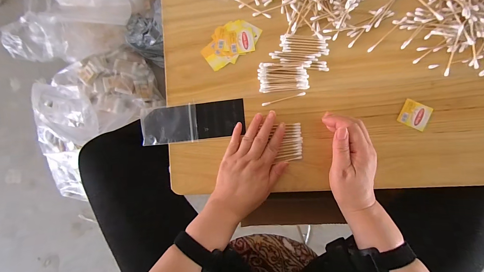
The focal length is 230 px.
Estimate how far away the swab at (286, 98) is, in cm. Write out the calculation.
Opposite edges: (261, 105), (306, 93)
Actual size ≈ 7.6 cm
Size in the image = sqrt((306 - 261)^2 + (105 - 93)^2) = 47 px
Depth = focal length * actual size / size in the image = 230 * 7.6 / 47 = 37.2 cm
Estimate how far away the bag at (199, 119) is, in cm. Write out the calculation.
Opposite edges: (141, 129), (245, 117)
Actual size ≈ 18.1 cm
Size in the image = sqrt((245 - 141)^2 + (129 - 117)^2) = 105 px
Depth = focal length * actual size / size in the image = 230 * 18.1 / 105 = 39.6 cm
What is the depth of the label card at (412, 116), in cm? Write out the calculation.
Opposite edges: (401, 109), (428, 121)
Actual size ≈ 4.8 cm
Size in the image = sqrt((428 - 401)^2 + (121 - 109)^2) = 30 px
Depth = focal length * actual size / size in the image = 230 * 4.8 / 30 = 36.8 cm
